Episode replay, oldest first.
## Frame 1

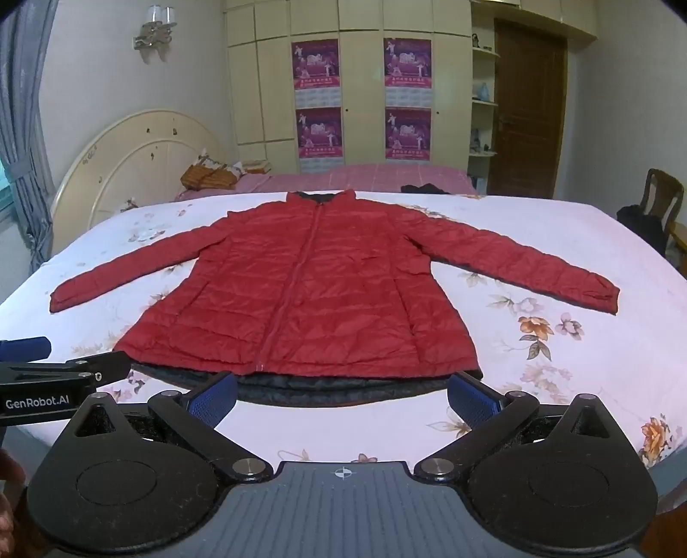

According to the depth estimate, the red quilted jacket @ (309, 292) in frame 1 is 51.3 centimetres from the camera.
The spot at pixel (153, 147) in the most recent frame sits 149.0 centimetres from the camera.
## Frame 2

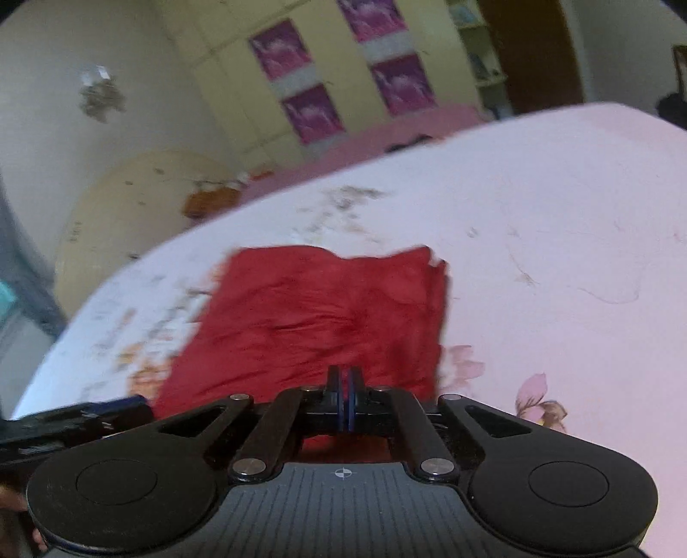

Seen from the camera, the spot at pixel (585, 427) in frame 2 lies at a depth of 15.7 centimetres.
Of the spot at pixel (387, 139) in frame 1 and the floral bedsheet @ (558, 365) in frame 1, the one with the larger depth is the spot at pixel (387, 139) in frame 1.
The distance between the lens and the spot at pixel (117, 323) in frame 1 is 47.9 centimetres.
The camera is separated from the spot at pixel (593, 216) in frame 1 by 77.6 centimetres.
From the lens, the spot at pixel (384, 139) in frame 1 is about 245.2 centimetres away.
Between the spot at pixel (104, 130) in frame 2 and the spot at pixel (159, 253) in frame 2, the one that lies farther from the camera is the spot at pixel (104, 130) in frame 2.
